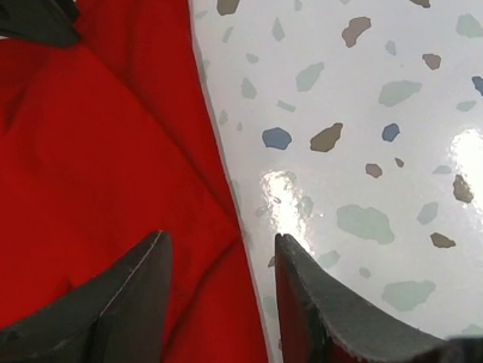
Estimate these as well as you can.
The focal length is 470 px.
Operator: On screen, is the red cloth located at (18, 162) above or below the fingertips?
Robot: above
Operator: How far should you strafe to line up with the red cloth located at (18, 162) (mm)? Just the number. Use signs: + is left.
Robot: +123
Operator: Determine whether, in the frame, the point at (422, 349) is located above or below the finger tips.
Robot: below
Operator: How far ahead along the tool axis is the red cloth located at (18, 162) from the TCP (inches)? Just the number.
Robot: 3.9
